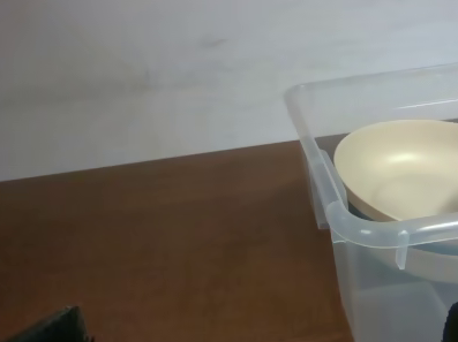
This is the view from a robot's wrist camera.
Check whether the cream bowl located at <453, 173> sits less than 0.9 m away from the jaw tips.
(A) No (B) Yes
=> (B) Yes
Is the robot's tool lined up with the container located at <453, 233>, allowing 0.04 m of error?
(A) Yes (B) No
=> (B) No
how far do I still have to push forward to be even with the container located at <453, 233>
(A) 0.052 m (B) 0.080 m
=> (B) 0.080 m
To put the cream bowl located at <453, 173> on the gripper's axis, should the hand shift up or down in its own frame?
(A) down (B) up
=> (A) down
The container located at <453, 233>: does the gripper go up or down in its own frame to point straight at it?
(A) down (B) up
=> (A) down
